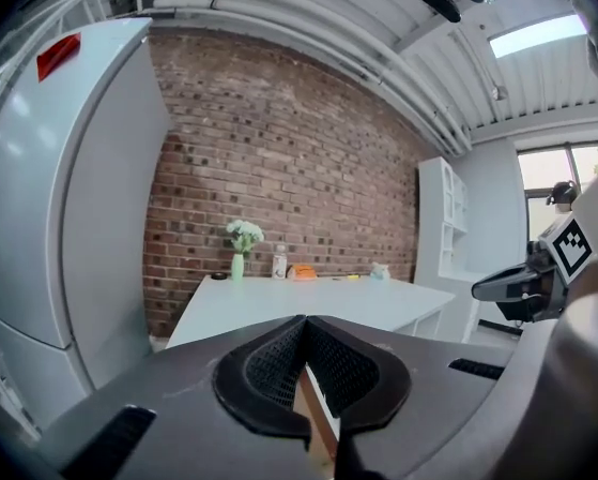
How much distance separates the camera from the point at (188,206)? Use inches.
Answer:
27.8 in.
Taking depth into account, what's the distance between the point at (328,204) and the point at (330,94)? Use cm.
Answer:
89.7 cm.
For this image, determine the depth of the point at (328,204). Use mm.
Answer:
1020 mm.
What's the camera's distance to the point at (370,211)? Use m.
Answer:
1.175 m.
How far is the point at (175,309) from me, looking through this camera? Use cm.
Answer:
69.0 cm.
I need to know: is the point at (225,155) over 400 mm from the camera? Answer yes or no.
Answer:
Yes.
